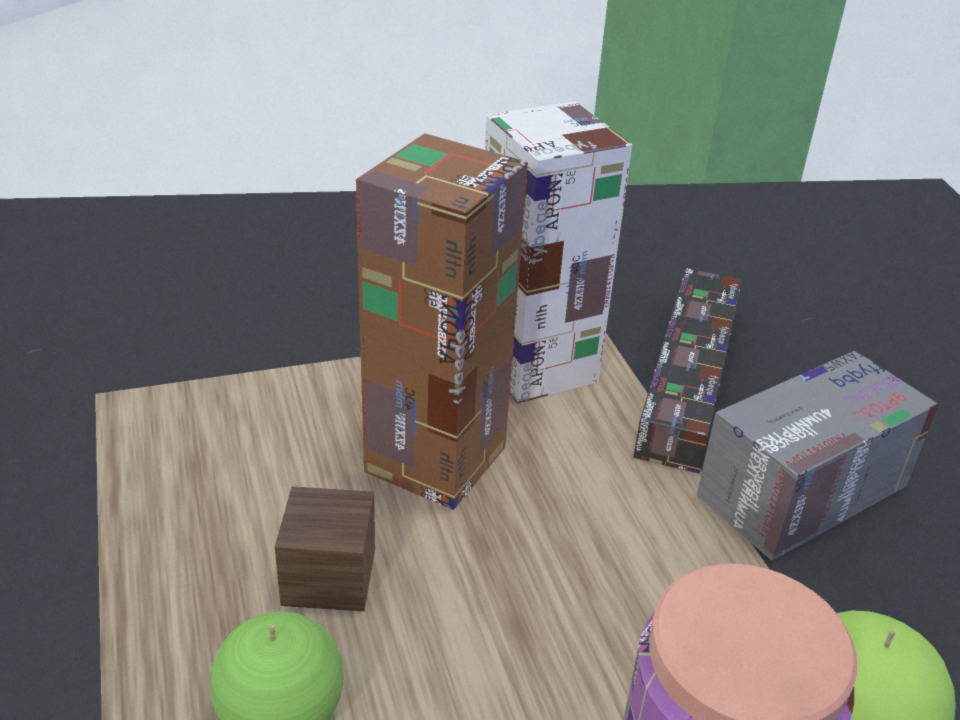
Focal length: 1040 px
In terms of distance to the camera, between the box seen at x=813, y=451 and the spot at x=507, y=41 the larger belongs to the spot at x=507, y=41.
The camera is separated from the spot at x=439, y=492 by sixty-seven centimetres.
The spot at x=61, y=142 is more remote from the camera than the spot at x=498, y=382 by two hundred twelve centimetres.
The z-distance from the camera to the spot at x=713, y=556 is sixty-five centimetres.
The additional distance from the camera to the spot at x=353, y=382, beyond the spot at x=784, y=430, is fourteen centimetres.
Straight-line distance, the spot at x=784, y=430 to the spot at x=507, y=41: three hundred sixteen centimetres.
